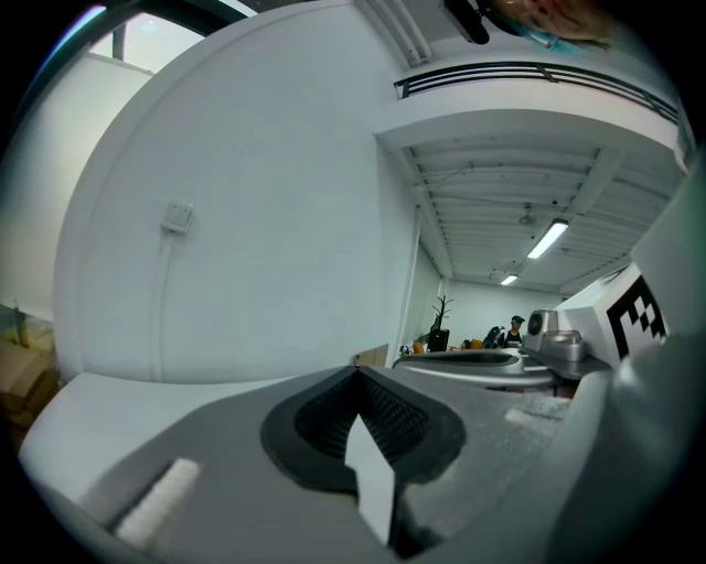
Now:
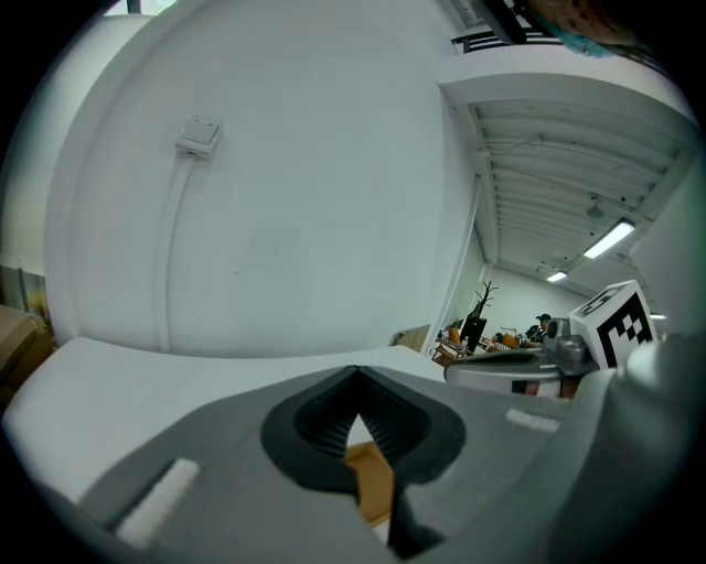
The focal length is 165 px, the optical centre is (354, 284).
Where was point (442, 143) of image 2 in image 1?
[378, 188]
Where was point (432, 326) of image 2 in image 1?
[392, 344]
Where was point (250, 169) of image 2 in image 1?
[217, 240]
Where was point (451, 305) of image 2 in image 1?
[409, 323]
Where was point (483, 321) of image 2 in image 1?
[446, 331]
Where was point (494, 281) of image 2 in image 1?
[450, 294]
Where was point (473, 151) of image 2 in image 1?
[410, 187]
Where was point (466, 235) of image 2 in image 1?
[411, 260]
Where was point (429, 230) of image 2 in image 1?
[371, 264]
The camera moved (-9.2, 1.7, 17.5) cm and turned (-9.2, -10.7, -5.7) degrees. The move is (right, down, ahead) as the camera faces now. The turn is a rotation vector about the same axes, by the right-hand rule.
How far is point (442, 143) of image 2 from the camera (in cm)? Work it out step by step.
In image 1: (378, 188)
Lens distortion: too large to triangulate
Depth by eye ≈ 78.1 cm
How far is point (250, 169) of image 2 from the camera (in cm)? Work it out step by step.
In image 1: (217, 240)
Lens distortion: too large to triangulate
Depth by eye ≈ 30.7 cm
